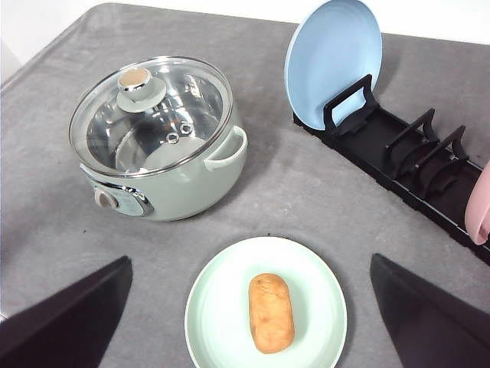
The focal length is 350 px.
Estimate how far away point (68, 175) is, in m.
0.637
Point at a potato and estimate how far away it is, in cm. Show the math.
Position in the image: (269, 302)
Edges: (249, 315), (291, 310)
Size in pixels = sqrt((291 - 249)^2 + (315 - 310)^2) = 42 px
True size: about 4.9 cm
Distance from the camera = focal length * true size / size in pixels = 350 * 4.9 / 42 = 40.8 cm
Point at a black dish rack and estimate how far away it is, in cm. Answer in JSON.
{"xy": [429, 172], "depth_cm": 51.5}
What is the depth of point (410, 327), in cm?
9.0
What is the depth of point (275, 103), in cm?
67.2
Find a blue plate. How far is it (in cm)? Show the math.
Position in the image: (335, 47)
Edges: (287, 96), (376, 21)
Size in pixels = sqrt((376 - 287)^2 + (96 - 21)^2) = 116 px
True size: about 19.1 cm
Distance from the camera = focal length * true size / size in pixels = 350 * 19.1 / 116 = 57.6 cm
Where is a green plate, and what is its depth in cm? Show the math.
Position in the image: (220, 343)
Edges: (187, 302), (344, 302)
Size in pixels = 344 - 187 = 157 px
True size: about 19.8 cm
Distance from the camera = focal length * true size / size in pixels = 350 * 19.8 / 157 = 44.1 cm
